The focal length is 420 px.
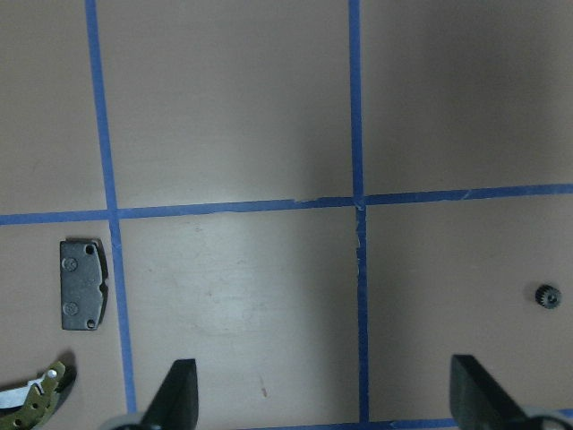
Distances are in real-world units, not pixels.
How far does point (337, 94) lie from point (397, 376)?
289 mm

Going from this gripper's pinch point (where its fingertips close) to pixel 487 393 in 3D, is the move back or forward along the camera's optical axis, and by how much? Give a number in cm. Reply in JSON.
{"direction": "back", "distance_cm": 4.2}

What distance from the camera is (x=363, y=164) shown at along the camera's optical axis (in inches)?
15.66

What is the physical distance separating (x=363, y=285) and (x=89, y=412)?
0.314m

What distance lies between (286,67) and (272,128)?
0.187ft

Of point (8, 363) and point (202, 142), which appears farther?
point (8, 363)

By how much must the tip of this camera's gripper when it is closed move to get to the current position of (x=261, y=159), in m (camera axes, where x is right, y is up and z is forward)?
(-0.038, 0.113, 0.237)

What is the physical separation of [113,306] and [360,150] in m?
0.289

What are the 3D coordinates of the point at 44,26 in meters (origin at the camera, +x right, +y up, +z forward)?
(-0.225, 0.175, 0.380)

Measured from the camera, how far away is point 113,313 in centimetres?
41.8

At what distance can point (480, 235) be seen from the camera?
0.407 meters

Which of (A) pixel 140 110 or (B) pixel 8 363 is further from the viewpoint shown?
(B) pixel 8 363

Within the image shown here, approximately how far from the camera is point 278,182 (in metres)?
0.400

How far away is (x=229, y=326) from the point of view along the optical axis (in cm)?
42.0

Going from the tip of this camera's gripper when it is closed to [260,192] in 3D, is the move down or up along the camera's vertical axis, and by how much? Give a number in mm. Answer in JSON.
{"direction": "up", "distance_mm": 81}

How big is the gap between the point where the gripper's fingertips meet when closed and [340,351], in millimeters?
279

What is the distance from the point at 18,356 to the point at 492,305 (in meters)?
0.486

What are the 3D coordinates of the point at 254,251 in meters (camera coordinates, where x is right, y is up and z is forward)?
(-0.034, -0.034, 0.409)

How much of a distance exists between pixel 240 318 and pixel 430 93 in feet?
0.935

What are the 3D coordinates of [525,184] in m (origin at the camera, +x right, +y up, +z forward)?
(0.229, 0.031, 0.401)

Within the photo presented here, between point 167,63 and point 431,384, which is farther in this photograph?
point 431,384

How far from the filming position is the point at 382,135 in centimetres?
39.4

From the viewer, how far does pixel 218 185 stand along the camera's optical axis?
40.1 cm

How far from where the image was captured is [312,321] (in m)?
0.419

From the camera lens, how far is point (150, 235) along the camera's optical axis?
1.335 ft
